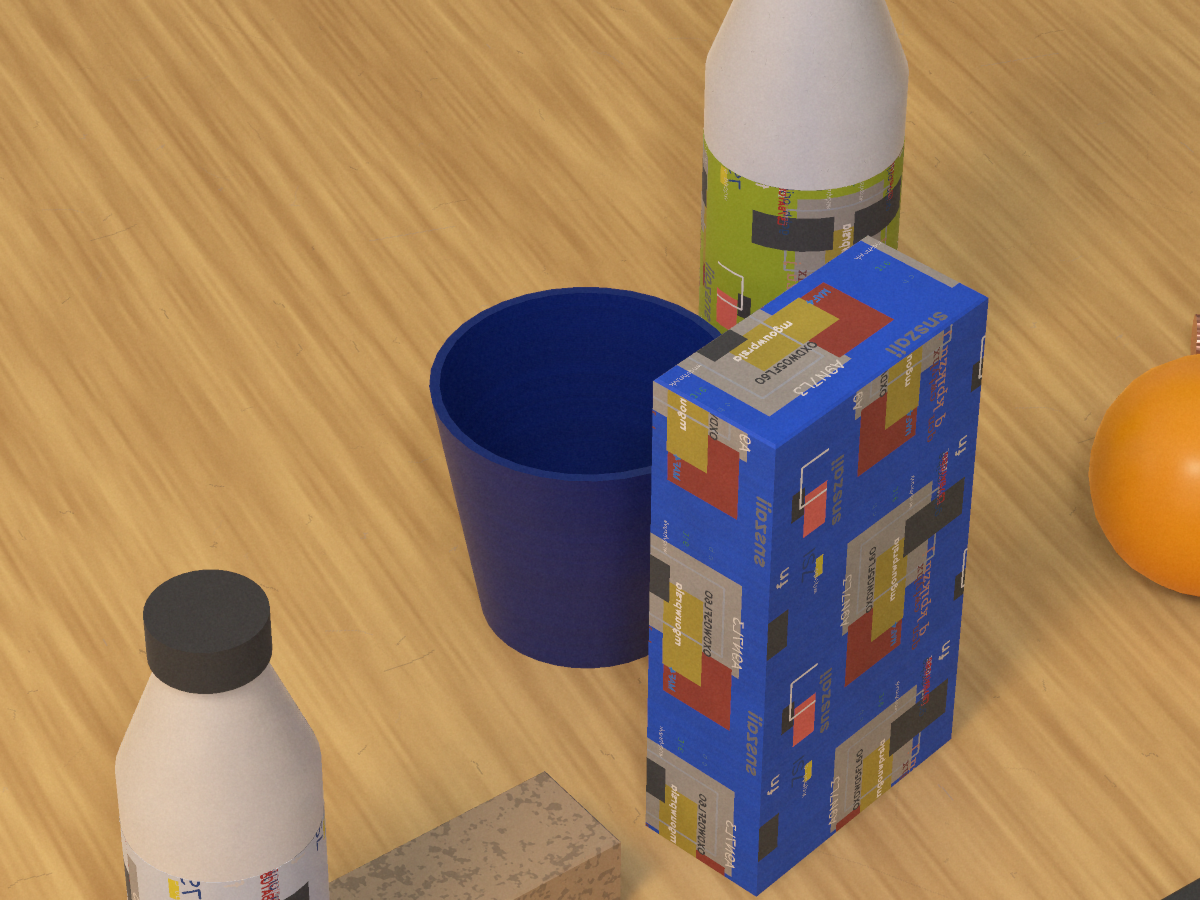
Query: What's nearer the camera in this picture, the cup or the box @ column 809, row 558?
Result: Looks like the box.
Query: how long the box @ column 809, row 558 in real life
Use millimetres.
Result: Approximately 175 millimetres.
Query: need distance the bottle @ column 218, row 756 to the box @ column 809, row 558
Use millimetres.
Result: Best guess: 174 millimetres.
